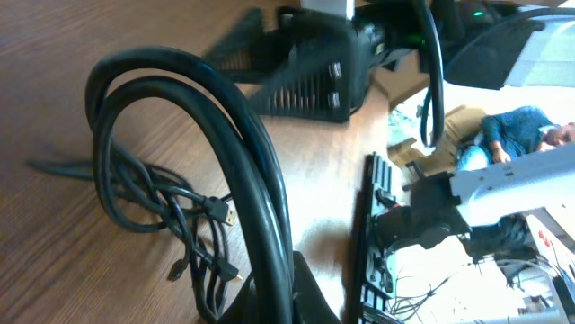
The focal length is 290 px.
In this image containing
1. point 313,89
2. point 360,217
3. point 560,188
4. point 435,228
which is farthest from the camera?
point 360,217

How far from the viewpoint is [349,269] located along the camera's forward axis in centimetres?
45.2

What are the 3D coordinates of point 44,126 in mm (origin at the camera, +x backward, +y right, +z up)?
(-278, -235, 35)

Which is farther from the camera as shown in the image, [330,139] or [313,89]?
[330,139]

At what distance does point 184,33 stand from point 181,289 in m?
0.372

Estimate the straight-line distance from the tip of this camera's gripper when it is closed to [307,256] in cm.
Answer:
33.2

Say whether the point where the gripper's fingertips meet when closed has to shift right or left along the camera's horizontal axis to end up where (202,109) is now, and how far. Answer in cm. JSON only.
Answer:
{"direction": "left", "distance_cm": 1.9}

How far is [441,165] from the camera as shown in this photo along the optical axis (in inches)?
95.02

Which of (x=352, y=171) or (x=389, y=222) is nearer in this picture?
(x=389, y=222)

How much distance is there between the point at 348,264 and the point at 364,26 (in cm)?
35.9

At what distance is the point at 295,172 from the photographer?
47.1 centimetres

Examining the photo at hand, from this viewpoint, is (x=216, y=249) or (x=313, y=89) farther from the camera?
(x=216, y=249)

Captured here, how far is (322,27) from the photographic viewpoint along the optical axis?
199 millimetres

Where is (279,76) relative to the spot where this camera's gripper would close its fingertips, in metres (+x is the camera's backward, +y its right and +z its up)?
(-0.090, -0.004, 0.089)

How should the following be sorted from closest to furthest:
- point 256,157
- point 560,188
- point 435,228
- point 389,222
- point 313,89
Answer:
point 256,157 < point 313,89 < point 560,188 < point 435,228 < point 389,222

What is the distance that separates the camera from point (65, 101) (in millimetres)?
300

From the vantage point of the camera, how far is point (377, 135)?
718 millimetres

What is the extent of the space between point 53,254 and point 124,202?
7.1 cm

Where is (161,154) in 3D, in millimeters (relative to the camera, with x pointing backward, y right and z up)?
(-340, -148, 9)

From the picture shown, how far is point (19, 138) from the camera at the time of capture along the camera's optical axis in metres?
0.261

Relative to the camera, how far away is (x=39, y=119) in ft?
0.912

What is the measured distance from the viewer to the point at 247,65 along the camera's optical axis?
9.87 inches

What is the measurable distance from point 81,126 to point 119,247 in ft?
0.435

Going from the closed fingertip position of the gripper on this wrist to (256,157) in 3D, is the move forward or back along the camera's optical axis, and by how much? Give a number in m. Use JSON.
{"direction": "back", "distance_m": 0.029}

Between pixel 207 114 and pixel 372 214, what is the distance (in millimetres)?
480

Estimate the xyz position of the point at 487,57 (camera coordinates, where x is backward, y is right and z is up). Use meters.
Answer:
(-0.237, 0.164, 0.086)

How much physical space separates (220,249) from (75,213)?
14.6 cm
